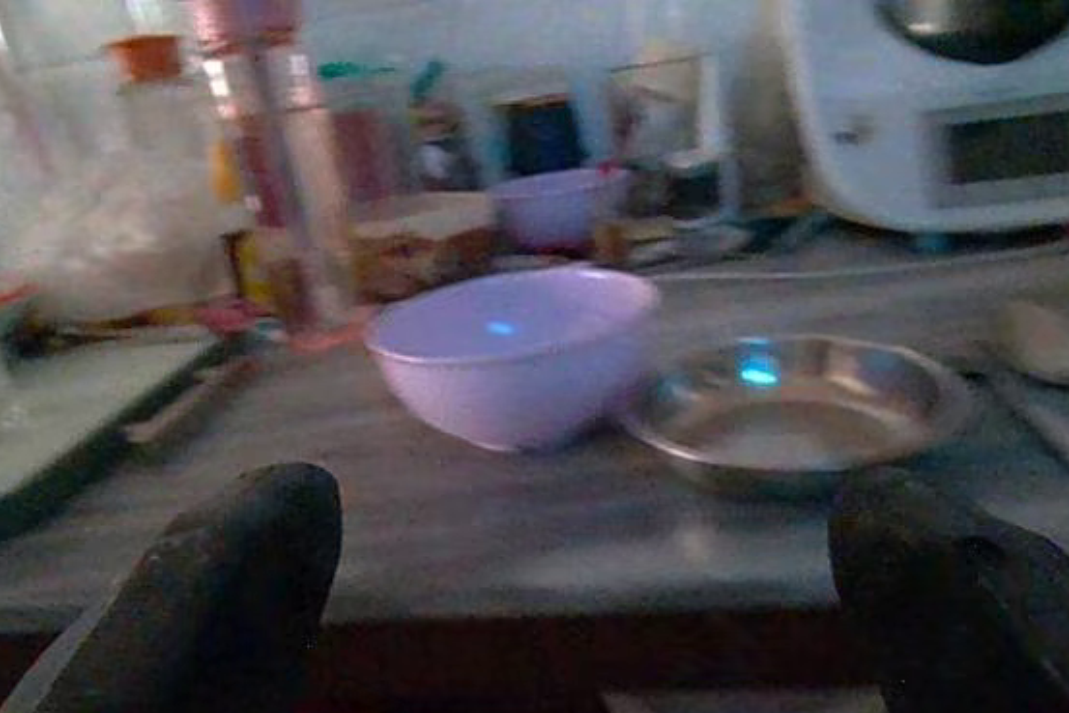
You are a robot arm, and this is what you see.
Input: What's the bowl @ (505, 362)'s width? No need to be exact.
Output: approx. 120 mm
